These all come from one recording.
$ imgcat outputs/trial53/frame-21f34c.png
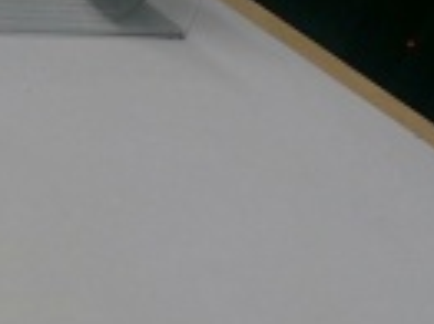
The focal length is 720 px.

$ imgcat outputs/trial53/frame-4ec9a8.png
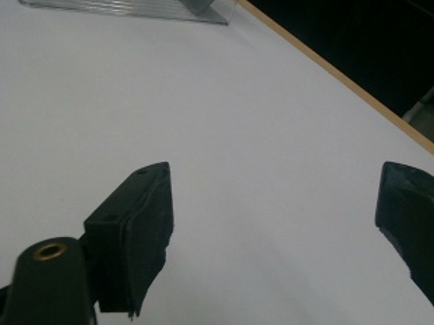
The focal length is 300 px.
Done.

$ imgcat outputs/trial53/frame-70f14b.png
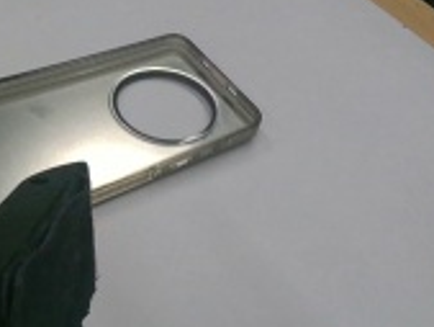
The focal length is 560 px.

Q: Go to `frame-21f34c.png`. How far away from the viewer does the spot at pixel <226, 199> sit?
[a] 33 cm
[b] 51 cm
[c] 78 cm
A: [a]
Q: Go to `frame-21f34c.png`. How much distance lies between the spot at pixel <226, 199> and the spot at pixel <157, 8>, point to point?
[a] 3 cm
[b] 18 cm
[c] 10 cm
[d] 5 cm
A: [b]
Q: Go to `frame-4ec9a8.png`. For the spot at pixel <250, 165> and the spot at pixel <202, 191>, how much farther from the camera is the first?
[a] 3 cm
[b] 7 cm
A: [a]
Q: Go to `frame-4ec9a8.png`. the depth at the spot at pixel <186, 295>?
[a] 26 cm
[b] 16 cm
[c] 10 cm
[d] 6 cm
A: [b]
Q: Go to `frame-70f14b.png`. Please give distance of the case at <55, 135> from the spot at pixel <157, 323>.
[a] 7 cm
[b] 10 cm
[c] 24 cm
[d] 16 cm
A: [b]
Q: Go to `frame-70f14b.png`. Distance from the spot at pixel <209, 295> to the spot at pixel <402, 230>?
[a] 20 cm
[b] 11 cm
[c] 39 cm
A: [b]
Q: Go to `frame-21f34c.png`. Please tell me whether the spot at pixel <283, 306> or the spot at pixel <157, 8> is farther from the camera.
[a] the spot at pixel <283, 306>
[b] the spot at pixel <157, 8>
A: [b]
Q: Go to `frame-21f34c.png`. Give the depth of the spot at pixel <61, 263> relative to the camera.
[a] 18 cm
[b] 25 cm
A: [b]
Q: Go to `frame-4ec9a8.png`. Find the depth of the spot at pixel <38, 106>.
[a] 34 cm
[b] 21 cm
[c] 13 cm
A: [b]
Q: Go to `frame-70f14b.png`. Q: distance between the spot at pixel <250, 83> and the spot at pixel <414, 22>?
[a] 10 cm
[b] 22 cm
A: [b]
